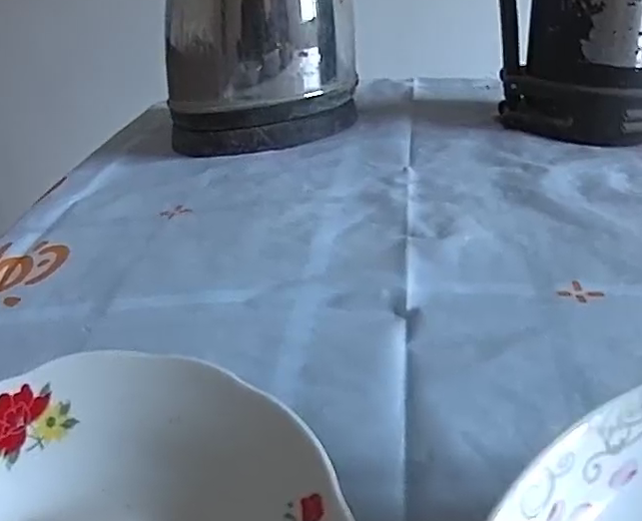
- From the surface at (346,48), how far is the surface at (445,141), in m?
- 0.120 metres.
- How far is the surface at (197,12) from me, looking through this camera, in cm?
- 43.4 centimetres.
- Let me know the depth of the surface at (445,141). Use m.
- 0.436 metres.
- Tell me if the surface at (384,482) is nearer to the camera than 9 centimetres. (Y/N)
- N.
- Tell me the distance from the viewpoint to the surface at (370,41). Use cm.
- 172.2 centimetres.
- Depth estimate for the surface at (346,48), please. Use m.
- 0.480 metres.
